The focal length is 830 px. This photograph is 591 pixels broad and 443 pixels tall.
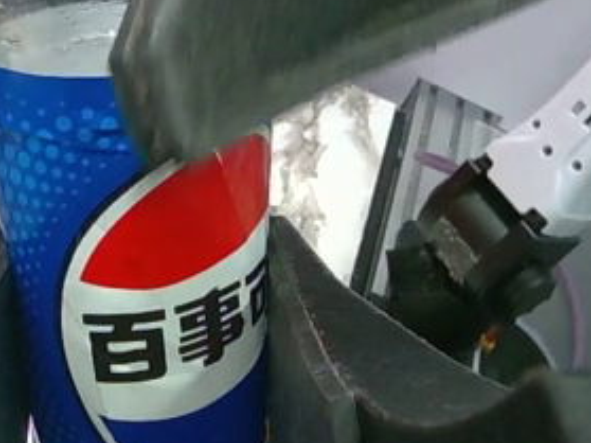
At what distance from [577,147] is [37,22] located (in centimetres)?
44.4

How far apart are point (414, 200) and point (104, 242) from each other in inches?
24.79

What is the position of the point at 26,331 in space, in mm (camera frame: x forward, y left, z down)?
(99, 32, 13)

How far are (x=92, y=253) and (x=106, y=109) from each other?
0.063 feet

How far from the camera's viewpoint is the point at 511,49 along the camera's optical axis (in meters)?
0.810

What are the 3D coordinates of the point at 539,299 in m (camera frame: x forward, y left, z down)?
(0.540, -0.148, 0.046)

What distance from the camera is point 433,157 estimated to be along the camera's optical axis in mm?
774

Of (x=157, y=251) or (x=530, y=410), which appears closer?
(x=530, y=410)

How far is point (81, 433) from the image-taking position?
0.115m

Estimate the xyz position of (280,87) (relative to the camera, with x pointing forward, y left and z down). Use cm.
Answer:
(8.9, 0.2, -1.4)

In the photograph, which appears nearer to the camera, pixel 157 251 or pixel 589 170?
pixel 157 251

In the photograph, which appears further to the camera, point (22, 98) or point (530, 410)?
point (22, 98)

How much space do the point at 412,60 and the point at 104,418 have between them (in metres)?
0.769

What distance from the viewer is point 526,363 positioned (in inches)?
25.81

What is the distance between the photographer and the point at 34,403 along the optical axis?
0.105 m

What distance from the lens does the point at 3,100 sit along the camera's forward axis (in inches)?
3.79

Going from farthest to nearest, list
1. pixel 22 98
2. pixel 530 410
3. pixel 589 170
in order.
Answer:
pixel 589 170 > pixel 22 98 > pixel 530 410

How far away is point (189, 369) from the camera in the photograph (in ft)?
0.370

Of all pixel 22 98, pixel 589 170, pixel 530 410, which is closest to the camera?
pixel 530 410

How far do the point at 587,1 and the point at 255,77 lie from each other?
74.4cm

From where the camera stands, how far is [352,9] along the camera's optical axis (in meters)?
0.103

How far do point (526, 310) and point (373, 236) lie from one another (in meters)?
0.158

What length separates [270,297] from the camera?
0.345 ft
